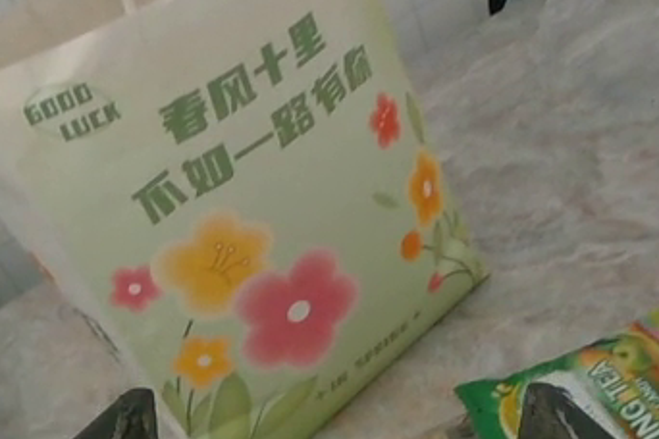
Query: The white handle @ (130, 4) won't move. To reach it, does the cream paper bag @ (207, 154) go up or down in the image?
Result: Up.
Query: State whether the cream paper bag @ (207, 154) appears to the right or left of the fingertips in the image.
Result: Left.
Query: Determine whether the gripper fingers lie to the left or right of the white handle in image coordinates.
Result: Right.
